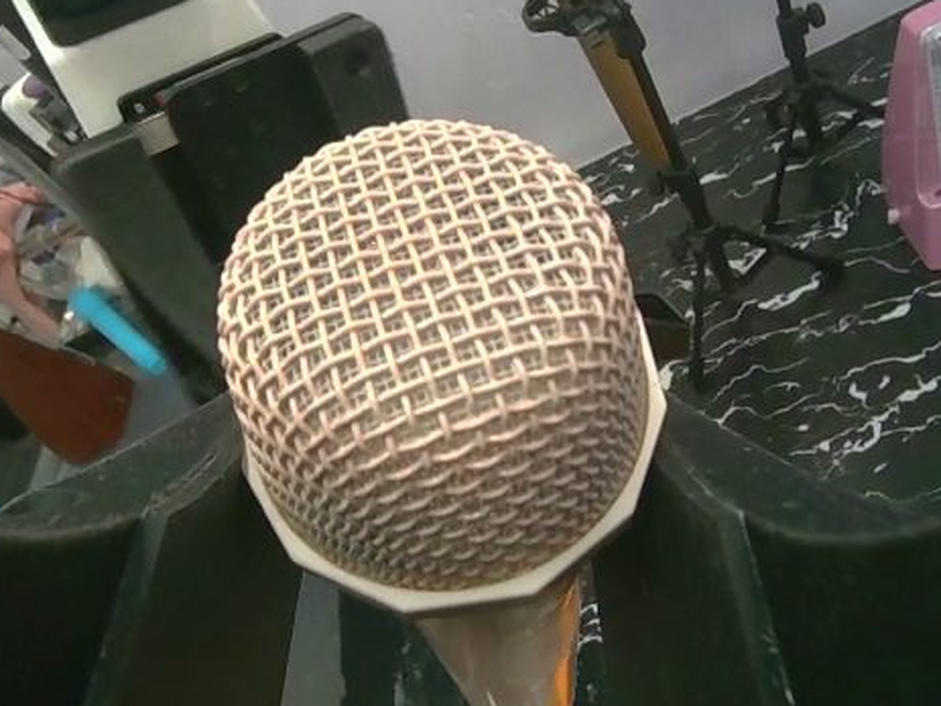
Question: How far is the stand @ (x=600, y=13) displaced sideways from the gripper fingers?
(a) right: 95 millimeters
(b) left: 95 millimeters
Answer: (a) right: 95 millimeters

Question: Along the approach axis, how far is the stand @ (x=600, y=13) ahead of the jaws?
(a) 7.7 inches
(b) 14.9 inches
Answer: (b) 14.9 inches

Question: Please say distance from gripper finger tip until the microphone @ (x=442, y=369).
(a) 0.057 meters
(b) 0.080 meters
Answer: (b) 0.080 meters

